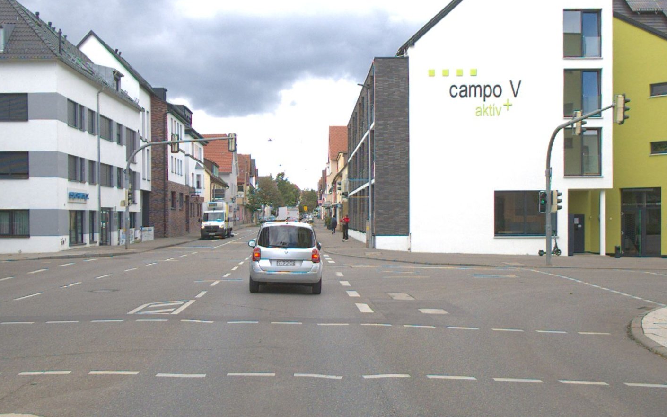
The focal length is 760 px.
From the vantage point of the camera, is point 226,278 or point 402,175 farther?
point 402,175

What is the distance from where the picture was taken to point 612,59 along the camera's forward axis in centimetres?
3978

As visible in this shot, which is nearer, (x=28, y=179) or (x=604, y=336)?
(x=604, y=336)

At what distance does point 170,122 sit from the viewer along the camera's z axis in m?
62.1

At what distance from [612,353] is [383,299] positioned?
672cm

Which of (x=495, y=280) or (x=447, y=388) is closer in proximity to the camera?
(x=447, y=388)

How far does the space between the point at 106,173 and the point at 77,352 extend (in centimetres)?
3982

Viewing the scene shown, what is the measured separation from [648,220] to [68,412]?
46.4 meters

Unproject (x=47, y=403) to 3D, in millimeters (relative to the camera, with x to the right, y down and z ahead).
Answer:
(-2502, 1625, 6586)

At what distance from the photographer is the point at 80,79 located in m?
41.8

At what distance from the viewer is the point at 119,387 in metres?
7.27

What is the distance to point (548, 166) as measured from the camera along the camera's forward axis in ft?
130

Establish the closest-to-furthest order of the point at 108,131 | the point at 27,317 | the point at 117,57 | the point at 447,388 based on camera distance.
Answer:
1. the point at 447,388
2. the point at 27,317
3. the point at 108,131
4. the point at 117,57

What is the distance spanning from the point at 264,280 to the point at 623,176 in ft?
101

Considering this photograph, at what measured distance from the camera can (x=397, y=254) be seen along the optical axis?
35622 millimetres

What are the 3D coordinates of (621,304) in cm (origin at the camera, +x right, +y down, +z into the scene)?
(632, 200, 1690)

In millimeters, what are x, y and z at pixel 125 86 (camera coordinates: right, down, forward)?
(-15401, -8574, 56207)

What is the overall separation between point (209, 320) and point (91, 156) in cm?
3368

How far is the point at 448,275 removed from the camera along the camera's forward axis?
24.0 metres

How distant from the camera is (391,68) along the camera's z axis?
39.7 m

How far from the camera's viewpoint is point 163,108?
199 ft

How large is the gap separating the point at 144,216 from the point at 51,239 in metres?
22.6

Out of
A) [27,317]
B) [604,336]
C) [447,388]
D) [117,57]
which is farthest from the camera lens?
[117,57]
